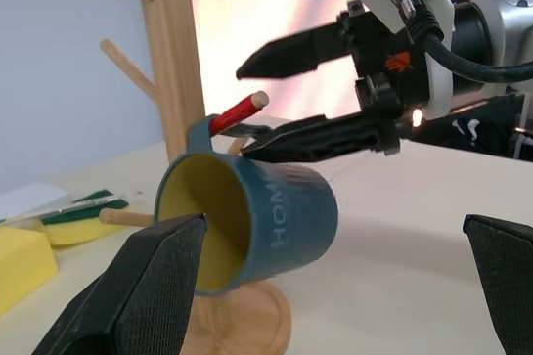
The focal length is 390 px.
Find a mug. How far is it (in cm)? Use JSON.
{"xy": [273, 212], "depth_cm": 19.6}
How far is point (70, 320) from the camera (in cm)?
6.0
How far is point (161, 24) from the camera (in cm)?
21.5
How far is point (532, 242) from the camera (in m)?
0.076
